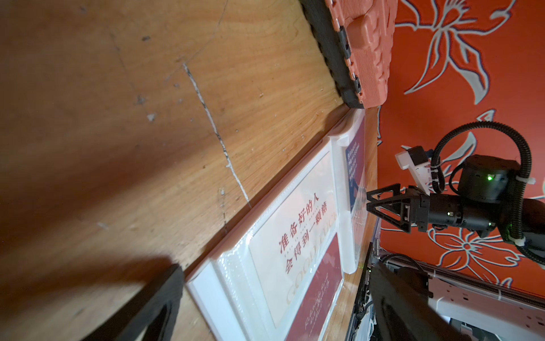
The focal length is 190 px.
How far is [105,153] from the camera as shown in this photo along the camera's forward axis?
71 mm

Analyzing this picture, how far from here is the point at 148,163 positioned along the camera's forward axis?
8.3 centimetres

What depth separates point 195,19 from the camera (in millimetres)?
96

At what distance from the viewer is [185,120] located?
0.10 m

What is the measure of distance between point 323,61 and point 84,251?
0.814ft

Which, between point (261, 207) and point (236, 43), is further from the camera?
point (261, 207)

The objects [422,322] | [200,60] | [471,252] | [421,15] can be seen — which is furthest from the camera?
[471,252]

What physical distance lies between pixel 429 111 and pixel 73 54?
73.5 centimetres

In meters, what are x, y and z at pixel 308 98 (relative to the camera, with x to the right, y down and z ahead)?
(0.035, -0.065, 0.201)

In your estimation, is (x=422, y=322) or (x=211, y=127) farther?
(x=211, y=127)

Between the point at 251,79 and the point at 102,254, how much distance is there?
0.12m

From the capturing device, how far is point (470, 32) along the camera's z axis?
0.46 meters

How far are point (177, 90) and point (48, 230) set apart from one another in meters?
0.07

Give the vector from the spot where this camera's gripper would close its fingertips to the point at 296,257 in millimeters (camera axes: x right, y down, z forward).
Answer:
(21, 36, 94)

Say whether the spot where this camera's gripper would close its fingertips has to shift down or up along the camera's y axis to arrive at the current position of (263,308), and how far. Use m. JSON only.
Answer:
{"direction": "down", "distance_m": 0.056}

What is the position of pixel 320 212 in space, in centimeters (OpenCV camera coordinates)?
(5.5, 5.3, 23.1)

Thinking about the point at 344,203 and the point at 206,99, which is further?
the point at 344,203

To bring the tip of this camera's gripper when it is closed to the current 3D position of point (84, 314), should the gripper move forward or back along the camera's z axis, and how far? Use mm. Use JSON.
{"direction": "back", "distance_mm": 26}

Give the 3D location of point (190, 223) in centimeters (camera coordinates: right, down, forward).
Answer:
(-4.5, 2.9, 10.1)

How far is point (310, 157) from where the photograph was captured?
0.665 feet

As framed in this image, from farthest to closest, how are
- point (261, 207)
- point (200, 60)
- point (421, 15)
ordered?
point (421, 15) → point (261, 207) → point (200, 60)

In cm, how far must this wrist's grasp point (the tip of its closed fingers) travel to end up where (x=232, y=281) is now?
4.1

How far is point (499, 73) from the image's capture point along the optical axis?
0.46 meters

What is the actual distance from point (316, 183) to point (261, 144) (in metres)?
0.10

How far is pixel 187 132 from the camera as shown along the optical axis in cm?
9.7

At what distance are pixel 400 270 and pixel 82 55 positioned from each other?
70.2cm

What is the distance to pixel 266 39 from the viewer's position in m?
0.14
